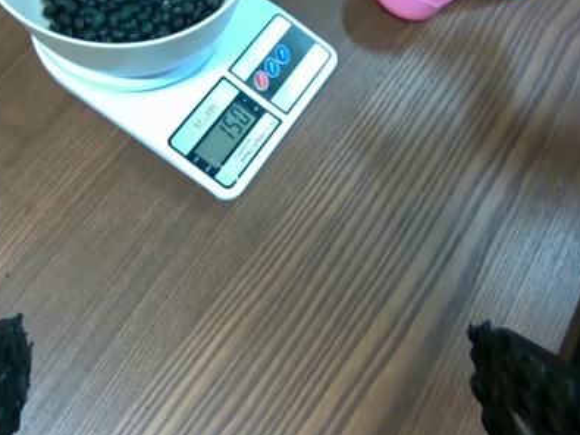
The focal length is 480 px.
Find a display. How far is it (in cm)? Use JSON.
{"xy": [219, 143], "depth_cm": 33.6}
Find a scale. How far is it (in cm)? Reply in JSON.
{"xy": [212, 113], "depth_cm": 34.0}
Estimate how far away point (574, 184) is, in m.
0.38
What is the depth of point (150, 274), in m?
0.32
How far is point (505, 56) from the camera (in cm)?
41.1
